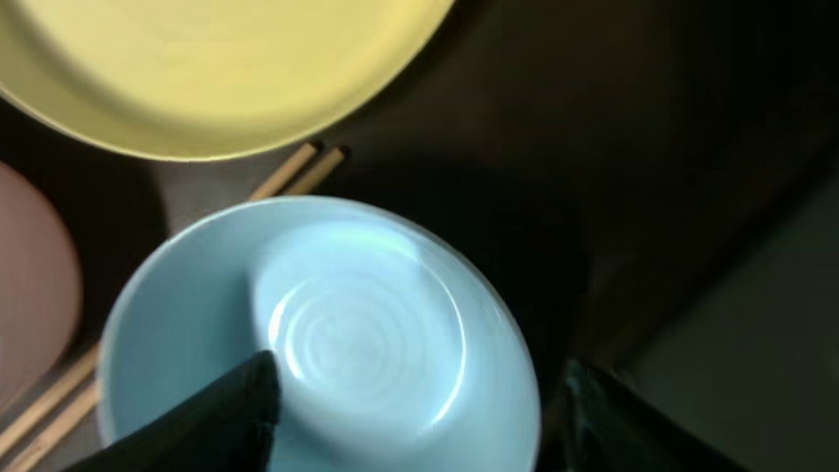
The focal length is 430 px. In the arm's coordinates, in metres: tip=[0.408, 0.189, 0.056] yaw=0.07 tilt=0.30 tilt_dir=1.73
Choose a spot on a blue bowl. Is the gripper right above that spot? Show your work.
Blue bowl: pixel (354, 315)
Where the gripper would land: (420, 316)
Offset right in the picture: about -0.023 m
Offset up in the picture: about -0.001 m
Picture right, in the arm's axes = (cos(yaw), sin(yaw)) = (cos(0.07), sin(0.07)) = (0.998, 0.070)
Picture up, in the arm's axes = (-sin(yaw), cos(yaw)) = (-0.070, 0.998)
Move = offset right * picture right + offset up * picture up = -0.023 * (0.998, 0.070) + (-0.001) * (-0.070, 0.998) = (-0.023, -0.003) m
New position = tip + move = (0.408, 0.189) + (-0.023, -0.003) = (0.385, 0.186) m
Distance to move = sqrt((-0.023)^2 + (-0.003)^2) = 0.023 m
Lined up (within 0.02 m)? 0.023 >= 0.02, so no
